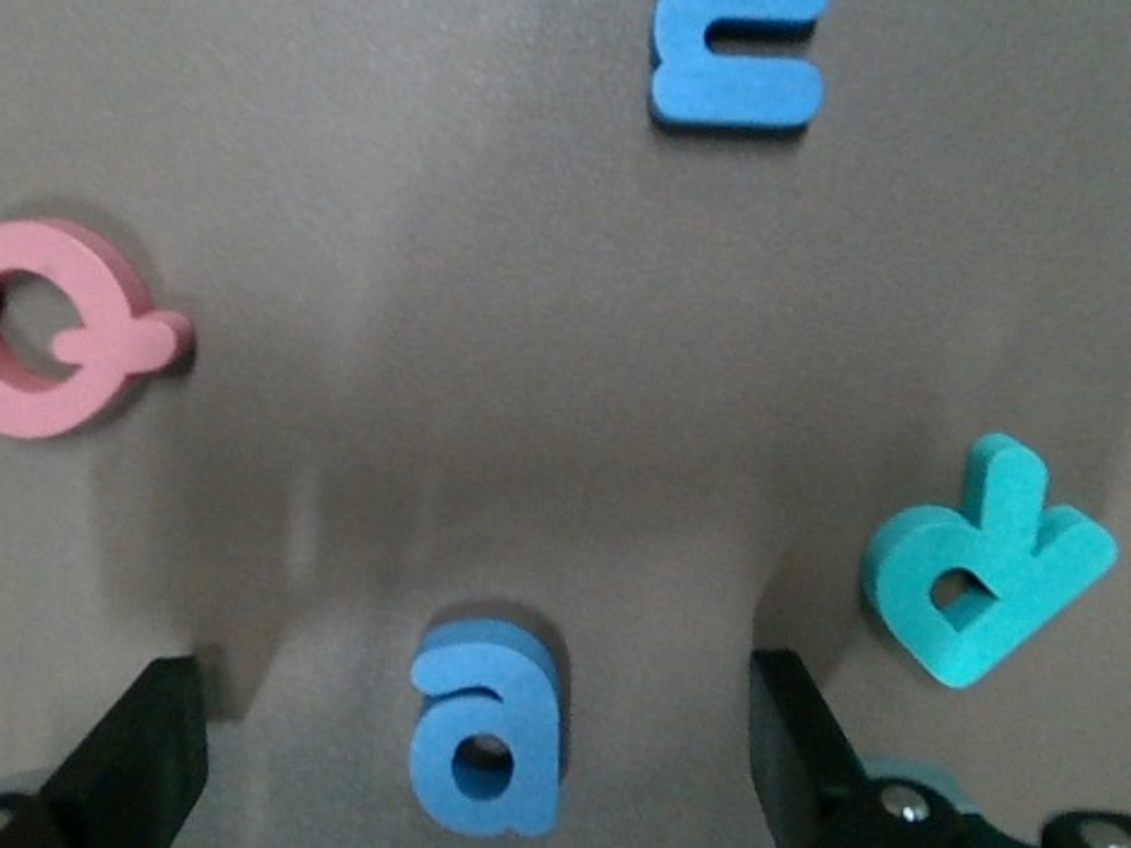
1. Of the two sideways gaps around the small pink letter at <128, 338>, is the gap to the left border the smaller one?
Yes.
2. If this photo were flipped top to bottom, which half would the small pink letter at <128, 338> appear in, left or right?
Left.
